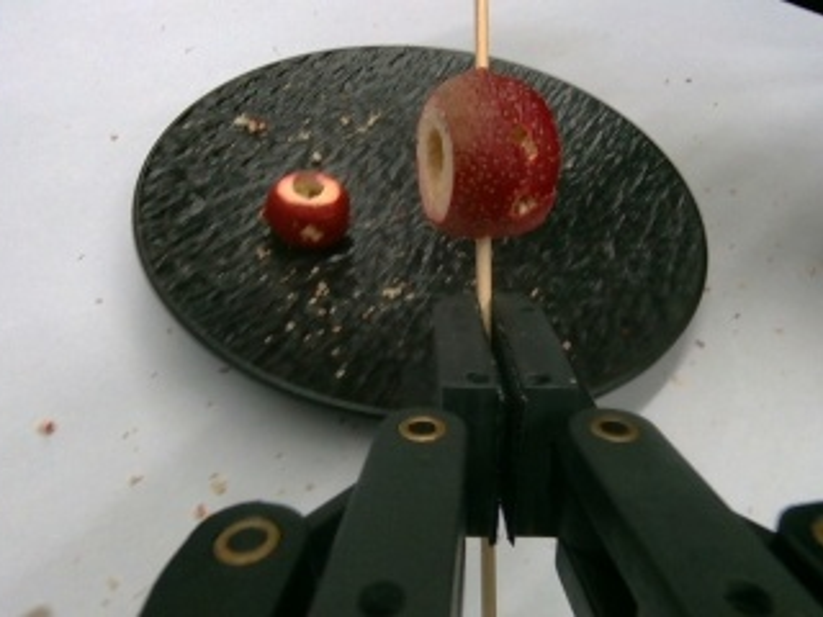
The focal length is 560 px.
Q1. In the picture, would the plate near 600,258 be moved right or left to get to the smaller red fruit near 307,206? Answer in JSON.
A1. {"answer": "left"}

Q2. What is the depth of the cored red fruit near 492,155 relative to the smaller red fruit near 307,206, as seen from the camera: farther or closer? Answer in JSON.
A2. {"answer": "closer"}

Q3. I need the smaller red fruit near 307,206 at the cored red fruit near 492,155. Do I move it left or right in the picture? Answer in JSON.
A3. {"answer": "right"}

